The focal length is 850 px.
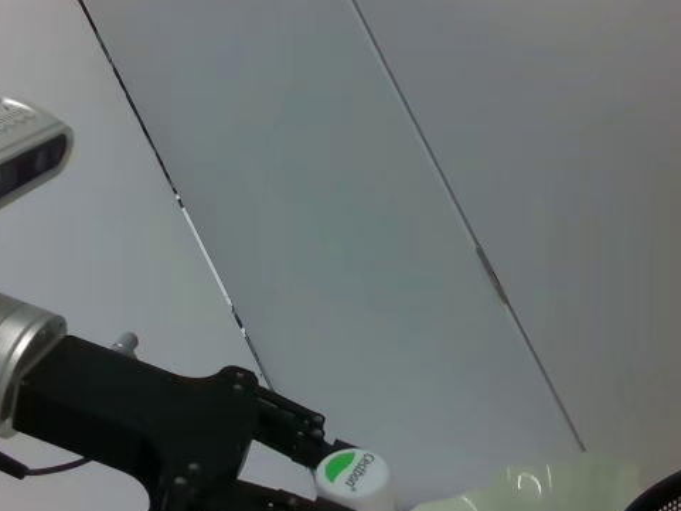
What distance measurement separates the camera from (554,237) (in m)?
0.588

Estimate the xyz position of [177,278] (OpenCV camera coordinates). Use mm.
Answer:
(-181, 25, 945)

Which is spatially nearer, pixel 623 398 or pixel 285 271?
pixel 623 398

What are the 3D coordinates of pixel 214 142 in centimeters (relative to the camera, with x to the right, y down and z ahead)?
(-12.9, -11.6, 86.9)

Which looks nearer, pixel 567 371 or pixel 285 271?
pixel 567 371

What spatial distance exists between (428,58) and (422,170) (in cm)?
8.9

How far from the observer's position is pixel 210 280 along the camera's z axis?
96.4cm

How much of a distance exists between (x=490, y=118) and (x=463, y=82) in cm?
3.2

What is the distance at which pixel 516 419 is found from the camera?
2.242 feet

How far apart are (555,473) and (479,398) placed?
113 millimetres

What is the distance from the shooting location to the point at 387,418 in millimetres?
817

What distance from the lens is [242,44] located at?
77.3cm

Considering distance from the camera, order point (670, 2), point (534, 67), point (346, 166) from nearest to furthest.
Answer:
point (670, 2) → point (534, 67) → point (346, 166)

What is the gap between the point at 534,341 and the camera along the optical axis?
0.638m

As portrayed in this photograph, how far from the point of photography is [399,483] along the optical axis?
2.761ft

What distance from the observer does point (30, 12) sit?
0.940 metres

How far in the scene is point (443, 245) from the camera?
0.672 m

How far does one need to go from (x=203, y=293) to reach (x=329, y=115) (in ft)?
1.057

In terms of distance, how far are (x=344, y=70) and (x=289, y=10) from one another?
0.075 m

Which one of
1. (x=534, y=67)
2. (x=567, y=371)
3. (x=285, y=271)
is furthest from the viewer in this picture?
(x=285, y=271)

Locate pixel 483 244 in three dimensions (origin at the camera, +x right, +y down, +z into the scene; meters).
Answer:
(0.106, -0.008, 0.638)

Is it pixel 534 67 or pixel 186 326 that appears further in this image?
pixel 186 326

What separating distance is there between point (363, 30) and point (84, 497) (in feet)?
1.719
